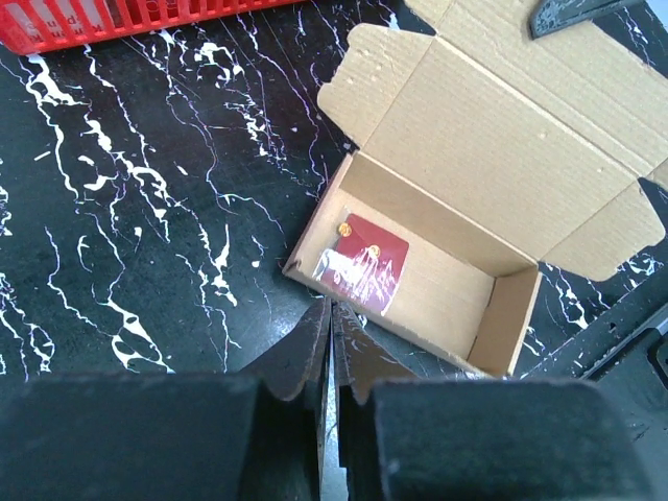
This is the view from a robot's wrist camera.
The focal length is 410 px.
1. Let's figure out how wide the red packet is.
around 0.060 meters
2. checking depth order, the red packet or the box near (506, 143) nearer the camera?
the box
